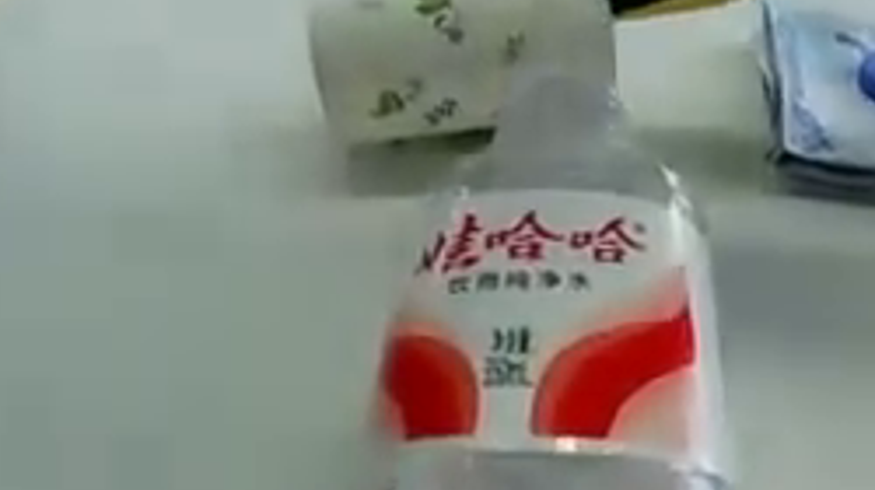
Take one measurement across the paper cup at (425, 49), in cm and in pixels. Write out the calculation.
Physical size ≈ 8.1 cm
Edge pixels: (317, 75), (607, 7)
Size in pixels = √((607 - 317)² + (75 - 7)²) = 298 px
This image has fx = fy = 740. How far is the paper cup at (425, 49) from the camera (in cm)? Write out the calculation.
Depth = focal length · physical size / size in pixels = 740 · 8.1 / 298 = 20.1 cm
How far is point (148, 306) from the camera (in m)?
0.180
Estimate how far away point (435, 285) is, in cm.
11.0
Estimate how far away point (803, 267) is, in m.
0.187
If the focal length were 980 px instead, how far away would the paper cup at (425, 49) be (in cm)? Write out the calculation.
Depth = focal length · physical size / size in pixels = 980 · 8.1 / 298 = 26.6 cm
